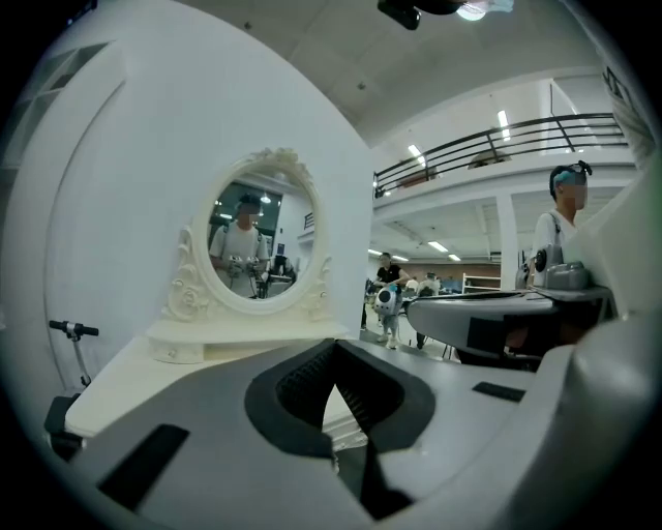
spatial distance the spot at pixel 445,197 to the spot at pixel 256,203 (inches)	98.2
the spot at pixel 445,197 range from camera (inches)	75.9
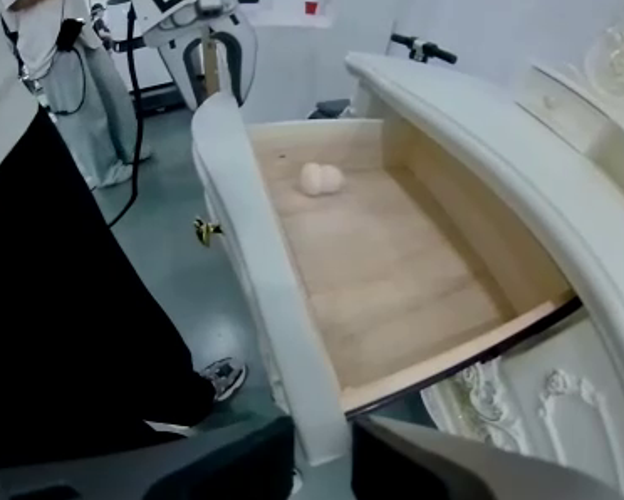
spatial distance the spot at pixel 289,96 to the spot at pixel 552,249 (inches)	39.3
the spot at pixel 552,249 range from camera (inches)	6.0
